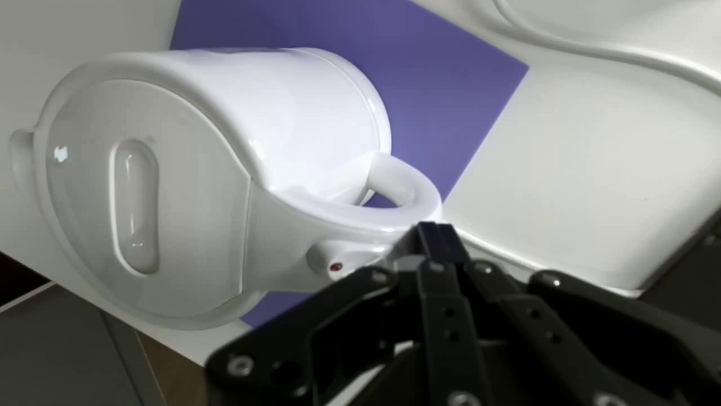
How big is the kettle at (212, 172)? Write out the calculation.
Actual size: about 20.7 cm
Edges: (70, 259), (368, 79)
Size in the image = sqrt((368 - 70)^2 + (259 - 79)^2) = 348 px
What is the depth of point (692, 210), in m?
0.27
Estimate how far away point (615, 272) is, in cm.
30.0
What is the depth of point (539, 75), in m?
0.28
